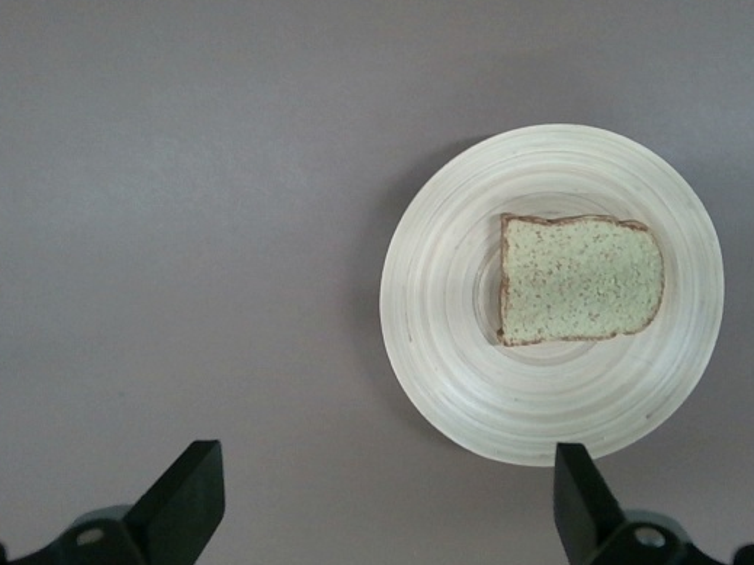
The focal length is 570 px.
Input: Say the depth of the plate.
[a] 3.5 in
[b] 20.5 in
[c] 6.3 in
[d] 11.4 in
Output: b
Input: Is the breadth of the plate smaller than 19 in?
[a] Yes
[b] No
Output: a
